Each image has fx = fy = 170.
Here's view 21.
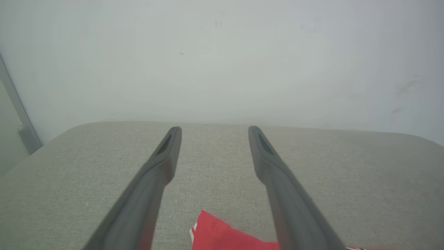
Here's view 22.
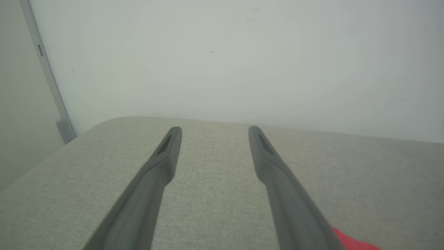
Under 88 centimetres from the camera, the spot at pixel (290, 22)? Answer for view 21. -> Yes.
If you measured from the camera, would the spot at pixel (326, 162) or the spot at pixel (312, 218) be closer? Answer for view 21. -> The spot at pixel (312, 218).
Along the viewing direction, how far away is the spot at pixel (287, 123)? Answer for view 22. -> 61.7 centimetres.
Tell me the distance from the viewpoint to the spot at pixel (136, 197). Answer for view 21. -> 6.1 centimetres.
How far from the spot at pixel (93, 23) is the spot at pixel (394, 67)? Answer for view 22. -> 96.0 centimetres.
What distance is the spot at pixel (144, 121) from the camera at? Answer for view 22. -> 45.6 centimetres.
